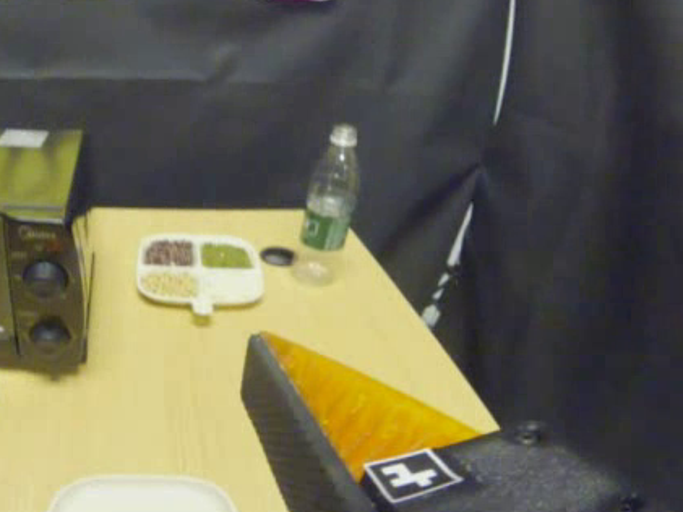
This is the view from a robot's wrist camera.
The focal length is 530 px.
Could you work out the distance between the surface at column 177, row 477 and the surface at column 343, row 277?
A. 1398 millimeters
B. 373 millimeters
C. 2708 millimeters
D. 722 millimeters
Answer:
B.
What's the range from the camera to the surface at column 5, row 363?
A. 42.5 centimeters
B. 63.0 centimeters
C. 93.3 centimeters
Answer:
A.
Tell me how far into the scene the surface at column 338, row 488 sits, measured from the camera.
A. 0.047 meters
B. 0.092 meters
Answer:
B.
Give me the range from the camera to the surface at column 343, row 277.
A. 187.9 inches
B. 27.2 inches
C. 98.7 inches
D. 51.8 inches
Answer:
B.
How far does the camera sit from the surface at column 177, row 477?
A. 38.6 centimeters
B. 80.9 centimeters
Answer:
A.
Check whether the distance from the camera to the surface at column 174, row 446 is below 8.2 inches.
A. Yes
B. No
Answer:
B.
